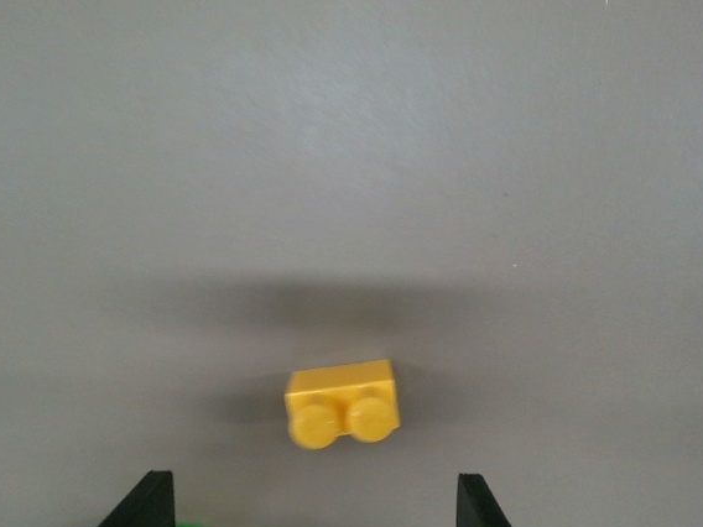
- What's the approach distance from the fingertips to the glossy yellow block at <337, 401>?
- It's 10.8 centimetres.
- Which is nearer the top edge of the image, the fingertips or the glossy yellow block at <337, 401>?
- The glossy yellow block at <337, 401> is closer to the top edge than the fingertips.
